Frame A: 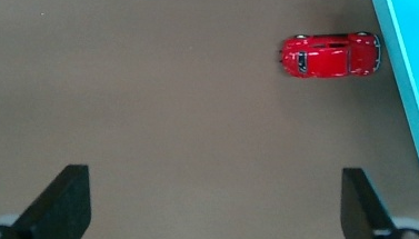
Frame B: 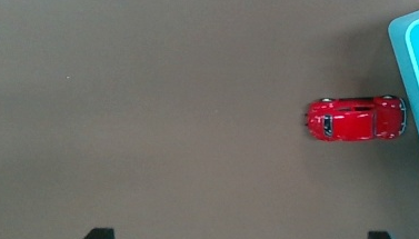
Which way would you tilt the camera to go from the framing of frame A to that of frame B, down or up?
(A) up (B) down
A
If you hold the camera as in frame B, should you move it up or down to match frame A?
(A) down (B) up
A
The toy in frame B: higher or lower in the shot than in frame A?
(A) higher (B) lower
B
